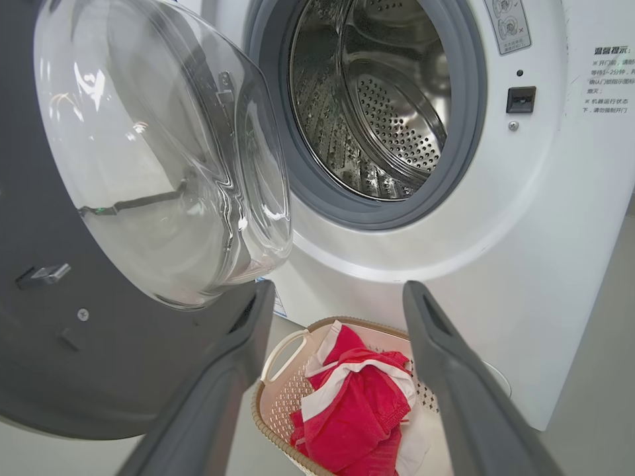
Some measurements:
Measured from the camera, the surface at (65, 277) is 18.0 cm away.
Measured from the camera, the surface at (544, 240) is 31.2 cm away.
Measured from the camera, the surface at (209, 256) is 27.8 cm away.
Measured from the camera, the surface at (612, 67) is 22.8 cm away.
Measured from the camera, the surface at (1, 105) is 16.3 cm away.
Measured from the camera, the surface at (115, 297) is 21.0 cm away.
